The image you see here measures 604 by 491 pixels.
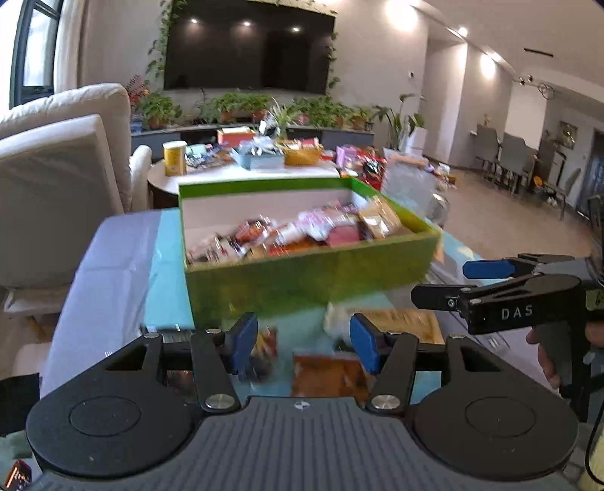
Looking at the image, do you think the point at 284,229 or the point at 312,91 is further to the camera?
the point at 312,91

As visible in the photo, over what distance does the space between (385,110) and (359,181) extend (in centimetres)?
281.0

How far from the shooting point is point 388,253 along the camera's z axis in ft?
0.904

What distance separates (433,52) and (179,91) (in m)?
3.397

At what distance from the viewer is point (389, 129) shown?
2941mm

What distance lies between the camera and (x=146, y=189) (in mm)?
817

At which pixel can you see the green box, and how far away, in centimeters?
(310,272), 24.7 centimeters

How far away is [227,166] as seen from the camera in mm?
1033

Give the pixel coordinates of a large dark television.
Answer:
(249, 45)

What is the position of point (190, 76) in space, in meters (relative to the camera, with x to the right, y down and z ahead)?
(-0.939, -1.506, 1.940)

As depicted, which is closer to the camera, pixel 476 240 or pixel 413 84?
pixel 476 240

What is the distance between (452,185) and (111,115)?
3.136m

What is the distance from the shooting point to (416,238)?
284mm

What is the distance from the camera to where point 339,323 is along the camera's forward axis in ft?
0.811

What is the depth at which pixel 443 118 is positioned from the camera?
137.16 inches

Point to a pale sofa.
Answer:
[63, 159]

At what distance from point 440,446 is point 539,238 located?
3190mm

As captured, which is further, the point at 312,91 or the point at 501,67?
the point at 501,67

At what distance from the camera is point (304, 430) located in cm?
5.1

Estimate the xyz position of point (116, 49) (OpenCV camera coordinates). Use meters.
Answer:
(-1.540, -1.704, 1.505)
